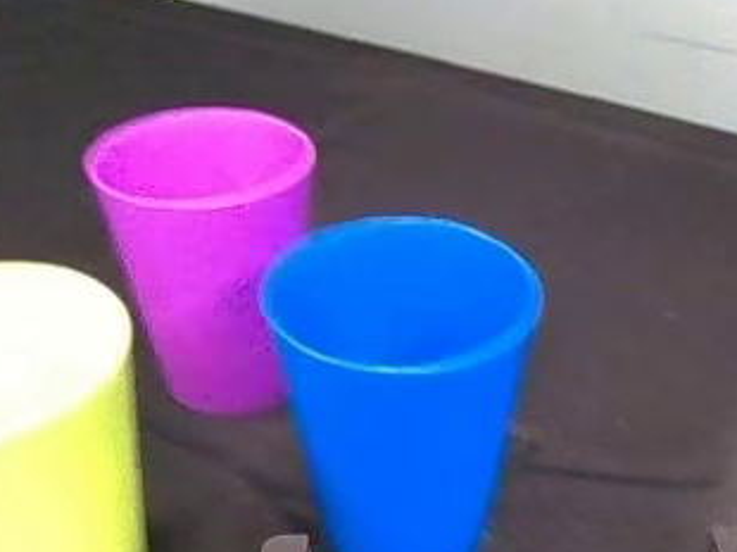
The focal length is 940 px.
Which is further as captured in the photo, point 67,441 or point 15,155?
point 15,155

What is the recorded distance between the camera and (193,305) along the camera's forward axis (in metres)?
0.272

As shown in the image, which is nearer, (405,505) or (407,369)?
(407,369)

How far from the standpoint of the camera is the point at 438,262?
24.4cm

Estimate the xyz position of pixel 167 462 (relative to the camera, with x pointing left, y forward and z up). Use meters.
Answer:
(0.061, 0.286, -0.057)

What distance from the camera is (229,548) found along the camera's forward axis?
0.841ft

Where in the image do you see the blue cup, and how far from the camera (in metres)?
(398, 381), 0.192 metres

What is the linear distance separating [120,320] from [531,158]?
297mm

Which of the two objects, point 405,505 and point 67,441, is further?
point 405,505

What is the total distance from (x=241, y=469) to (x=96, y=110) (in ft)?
0.967

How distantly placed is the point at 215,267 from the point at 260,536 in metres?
0.076

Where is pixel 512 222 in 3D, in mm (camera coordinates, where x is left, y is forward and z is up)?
(-63, 409, 23)

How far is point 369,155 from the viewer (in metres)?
0.468

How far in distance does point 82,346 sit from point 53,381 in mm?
16

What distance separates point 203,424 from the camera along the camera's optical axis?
0.986ft

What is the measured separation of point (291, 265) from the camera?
23.1cm

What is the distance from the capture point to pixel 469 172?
45.0 cm

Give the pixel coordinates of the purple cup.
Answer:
(205, 248)

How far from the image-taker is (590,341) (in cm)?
33.5
